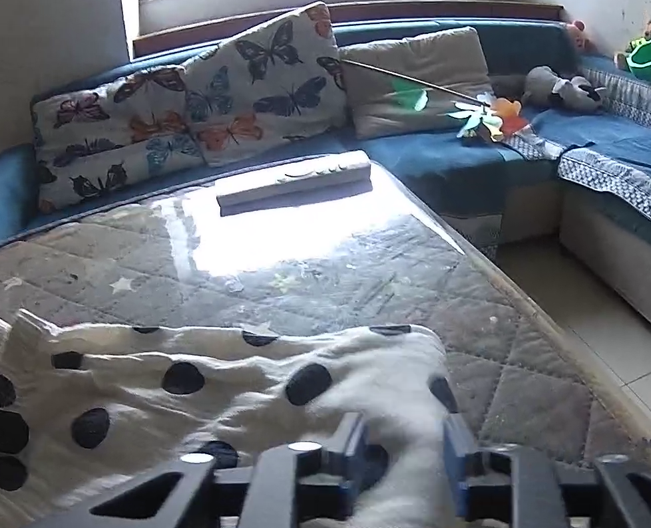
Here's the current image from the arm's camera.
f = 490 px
Camera distance of point column 488, row 394? (in mm) Number only.
243
Work out how far point column 342, row 225 is from the camera's viewpoint. (in mm) Number only.
420
What's the distance from my viewpoint to point column 296, row 236? (in mm) Number only.
411
Report the depth value at point column 622, row 356. (in mm) Number only.
1106
What's the depth of point column 477, row 202 in this frame? (in mm) Number only.
1421
